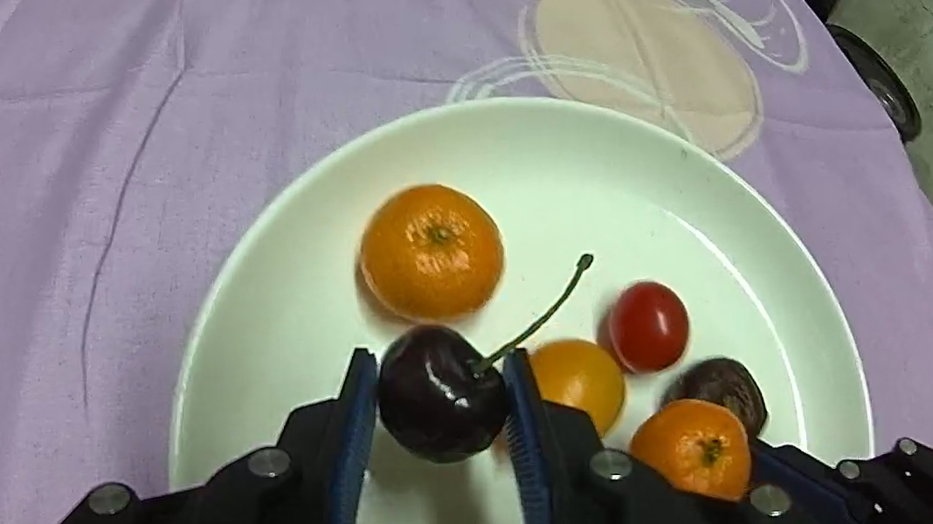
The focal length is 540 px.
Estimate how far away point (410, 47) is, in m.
0.257
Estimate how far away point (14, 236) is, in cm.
16.8
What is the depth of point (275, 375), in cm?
15.3
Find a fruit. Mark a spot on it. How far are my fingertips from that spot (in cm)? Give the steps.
Where the fingertips would meet: at (435, 366), depth ≈ 13.1 cm
Fruit: at (429, 249), depth ≈ 15.7 cm
Ahead = object depth - fingertip depth = 15.7 - 13.1 = 2.6 cm
Right of the fingertips ≈ -0.2 cm
Down from the fingertips ≈ -2.8 cm
Distance = √(ahead² + right² + down²) = √(2.6² + (-0.2)² + (-2.8)²) = 3.8 cm
